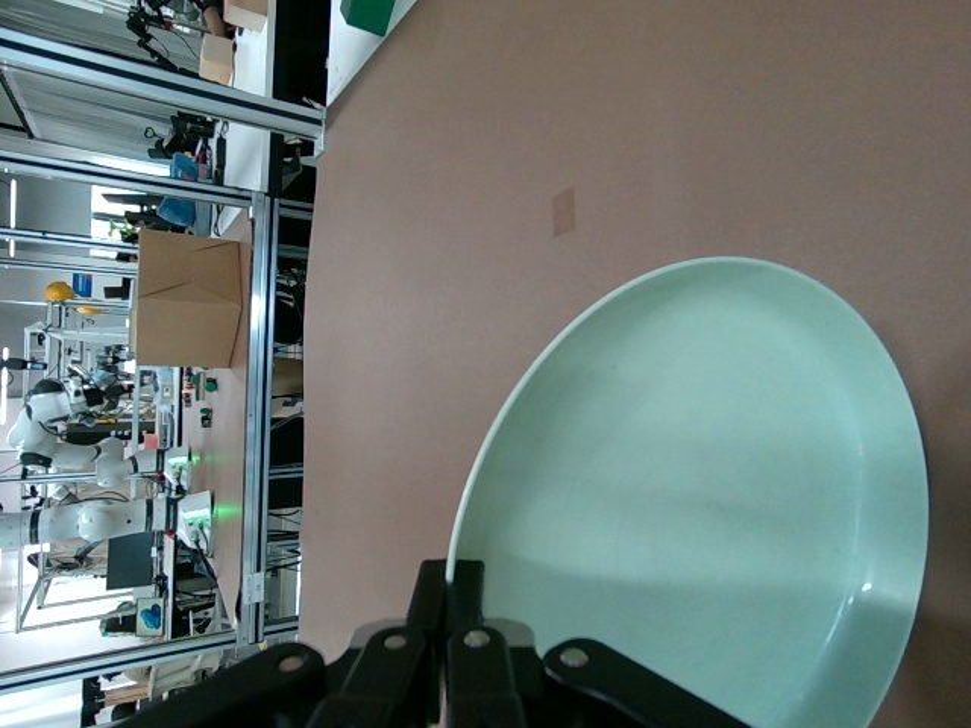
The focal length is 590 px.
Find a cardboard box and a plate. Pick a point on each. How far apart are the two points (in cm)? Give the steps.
Cardboard box: at (190, 287), depth ≈ 158.7 cm
Plate: at (695, 496), depth ≈ 17.0 cm
Gap in the image plane ≈ 91.2 cm
Depth gap = 158.7 - 17.0 = 141.7 cm
Total distance = sqrt(gap in the image plane^2 + depth gap^2) = sqrt(91.2^2 + 141.7^2) = 168.5 cm
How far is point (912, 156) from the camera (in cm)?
21.6
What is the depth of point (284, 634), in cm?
165.0
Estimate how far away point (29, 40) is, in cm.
75.1
